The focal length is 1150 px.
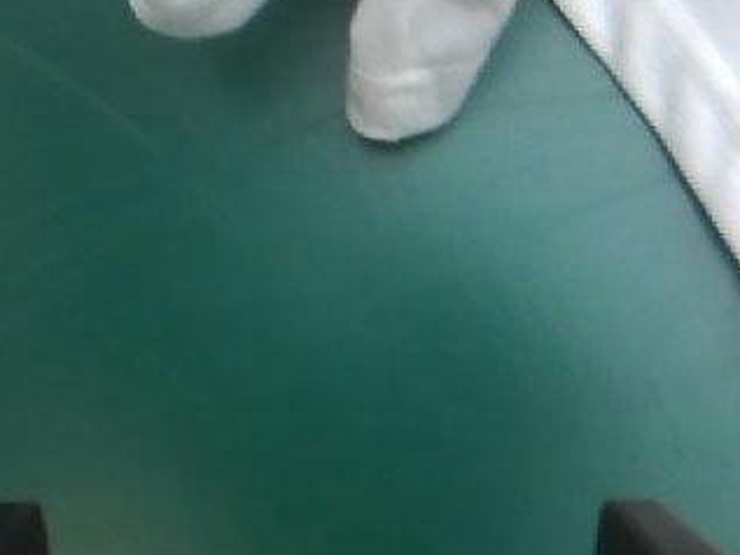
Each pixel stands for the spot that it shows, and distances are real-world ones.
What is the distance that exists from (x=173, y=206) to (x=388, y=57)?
0.220ft

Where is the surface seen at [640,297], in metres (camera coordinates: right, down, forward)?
(0.061, 0.005, 0.266)

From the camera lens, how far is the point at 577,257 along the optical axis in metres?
0.267

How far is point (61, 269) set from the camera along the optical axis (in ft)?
0.912

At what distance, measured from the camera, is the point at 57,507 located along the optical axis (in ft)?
0.917

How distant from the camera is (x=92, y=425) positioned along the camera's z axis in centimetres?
28.0

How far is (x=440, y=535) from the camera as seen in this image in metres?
0.271

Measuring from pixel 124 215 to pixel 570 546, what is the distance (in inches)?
5.14

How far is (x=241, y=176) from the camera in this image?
273mm

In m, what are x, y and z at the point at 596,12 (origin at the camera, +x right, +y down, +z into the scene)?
(0.050, -0.059, 0.261)

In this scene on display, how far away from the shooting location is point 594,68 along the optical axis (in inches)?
10.43

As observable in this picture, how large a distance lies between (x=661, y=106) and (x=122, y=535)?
16.2 centimetres

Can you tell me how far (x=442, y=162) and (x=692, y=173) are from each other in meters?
0.055

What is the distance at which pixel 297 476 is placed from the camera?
27.4 cm

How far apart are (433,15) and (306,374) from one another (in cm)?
8.9

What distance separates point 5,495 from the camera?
281 millimetres

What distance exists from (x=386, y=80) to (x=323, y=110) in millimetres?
30

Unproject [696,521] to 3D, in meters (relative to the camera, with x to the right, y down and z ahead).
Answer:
(0.074, 0.055, 0.266)
